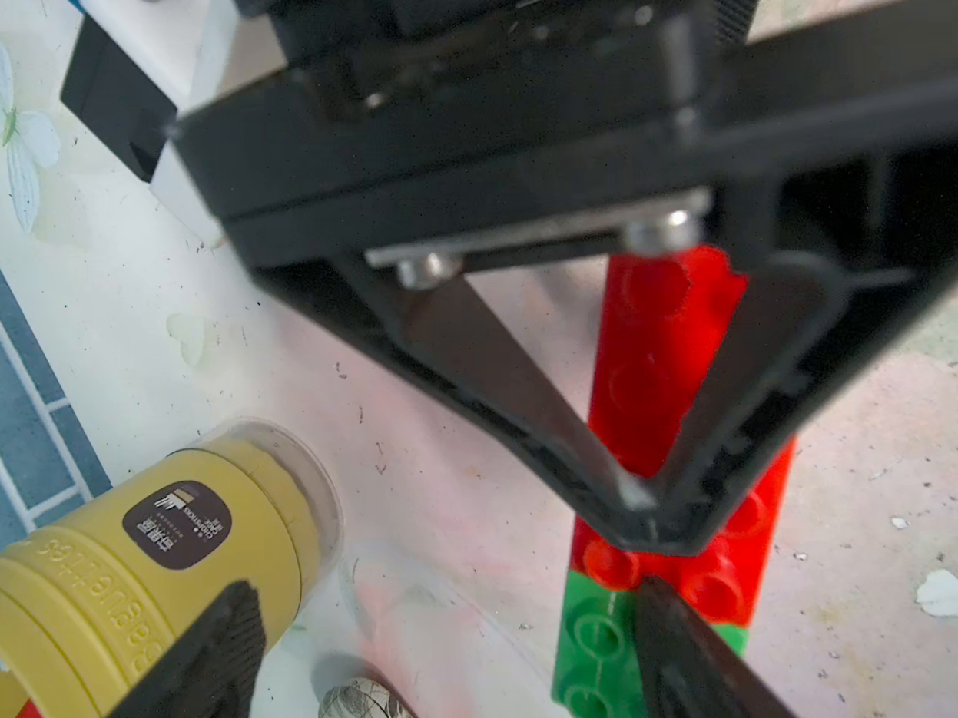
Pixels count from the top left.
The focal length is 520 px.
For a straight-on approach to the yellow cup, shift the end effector 5 inches to the left and 3 inches down.
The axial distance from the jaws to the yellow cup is 2 inches.
